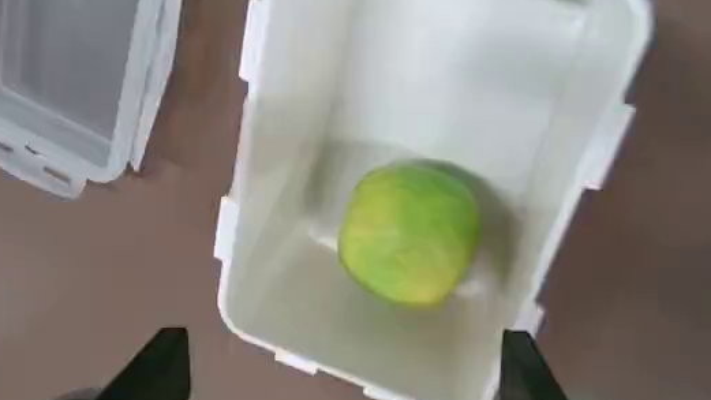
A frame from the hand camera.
Sideways adjustment for the white plastic box at pixel 403,38? I need it in m. Right 0.02 m
how much further does the gripper need to advance to be level with the white plastic box at pixel 403,38
I need it in m. Approximately 0.17 m
Before grasping, in my camera's picture, do I need to go up or down to point straight at the white plastic box at pixel 403,38? Up
